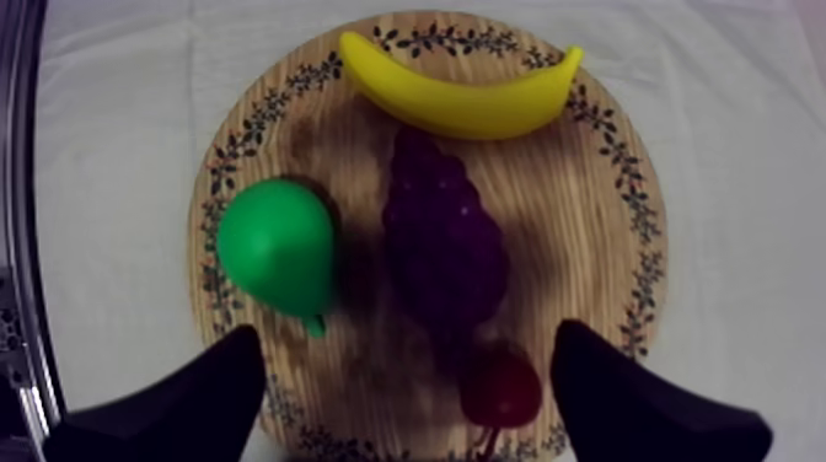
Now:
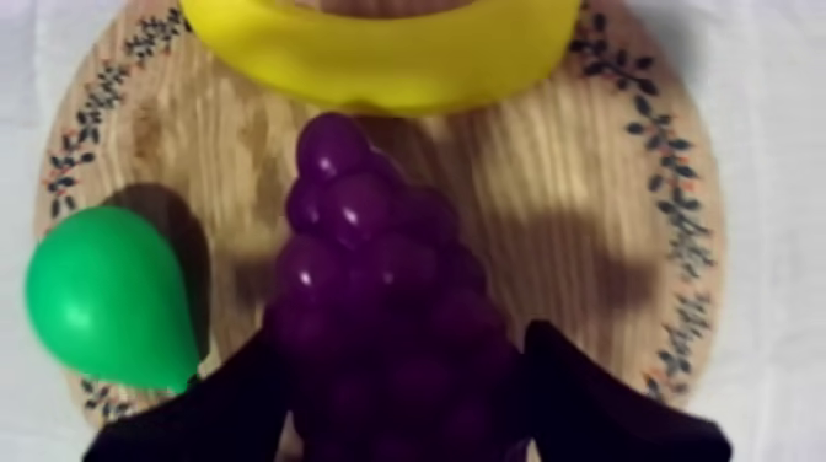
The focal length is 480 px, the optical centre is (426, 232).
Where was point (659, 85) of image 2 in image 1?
[617, 126]
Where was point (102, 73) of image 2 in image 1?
[268, 96]
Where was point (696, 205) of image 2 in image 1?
[644, 196]
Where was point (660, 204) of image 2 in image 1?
[623, 196]
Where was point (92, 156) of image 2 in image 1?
[254, 152]
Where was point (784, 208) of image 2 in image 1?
[706, 202]
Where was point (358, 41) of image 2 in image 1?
[459, 93]
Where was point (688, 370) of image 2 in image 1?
[653, 305]
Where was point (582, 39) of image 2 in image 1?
[572, 100]
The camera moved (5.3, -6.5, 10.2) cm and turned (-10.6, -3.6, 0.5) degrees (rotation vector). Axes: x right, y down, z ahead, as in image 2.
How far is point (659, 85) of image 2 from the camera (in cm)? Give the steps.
In image 1: (617, 126)
Lens distortion: too large to triangulate
Depth ≈ 15.8 cm
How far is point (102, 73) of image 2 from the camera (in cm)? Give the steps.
In image 1: (268, 96)
Lens distortion: too large to triangulate
Depth ≈ 15.6 cm
